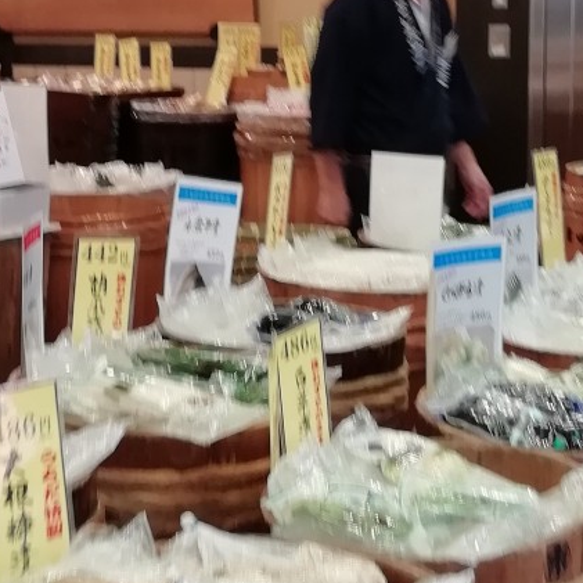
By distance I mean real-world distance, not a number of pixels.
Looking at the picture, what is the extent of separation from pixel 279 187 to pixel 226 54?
14.2ft

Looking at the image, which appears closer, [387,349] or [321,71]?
[387,349]

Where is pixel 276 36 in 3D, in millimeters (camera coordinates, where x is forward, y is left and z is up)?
(10167, 128, 2123)

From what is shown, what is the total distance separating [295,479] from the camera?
1.72 meters

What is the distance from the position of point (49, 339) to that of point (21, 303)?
0.59 m

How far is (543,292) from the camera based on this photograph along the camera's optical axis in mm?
2929

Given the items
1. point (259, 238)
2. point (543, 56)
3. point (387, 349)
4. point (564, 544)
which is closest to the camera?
point (564, 544)

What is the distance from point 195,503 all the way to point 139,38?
9.46 meters

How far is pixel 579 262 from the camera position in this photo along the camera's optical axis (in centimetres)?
328

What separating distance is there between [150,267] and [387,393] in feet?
6.54

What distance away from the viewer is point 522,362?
242 cm

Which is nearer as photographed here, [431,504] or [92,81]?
[431,504]

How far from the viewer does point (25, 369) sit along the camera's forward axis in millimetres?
2217

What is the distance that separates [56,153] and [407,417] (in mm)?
5772

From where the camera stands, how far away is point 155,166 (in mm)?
4695

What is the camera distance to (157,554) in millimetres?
1658

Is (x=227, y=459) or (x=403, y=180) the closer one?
(x=227, y=459)

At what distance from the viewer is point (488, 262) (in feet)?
7.62

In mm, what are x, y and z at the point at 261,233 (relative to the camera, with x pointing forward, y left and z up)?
(5620, 135, 267)

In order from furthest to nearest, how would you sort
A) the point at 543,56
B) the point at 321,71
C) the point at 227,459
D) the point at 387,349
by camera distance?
the point at 543,56 → the point at 321,71 → the point at 387,349 → the point at 227,459

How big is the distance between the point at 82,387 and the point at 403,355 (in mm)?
656

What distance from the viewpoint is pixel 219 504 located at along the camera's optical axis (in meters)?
1.86

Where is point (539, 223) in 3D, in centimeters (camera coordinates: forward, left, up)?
(338, -69, 19)
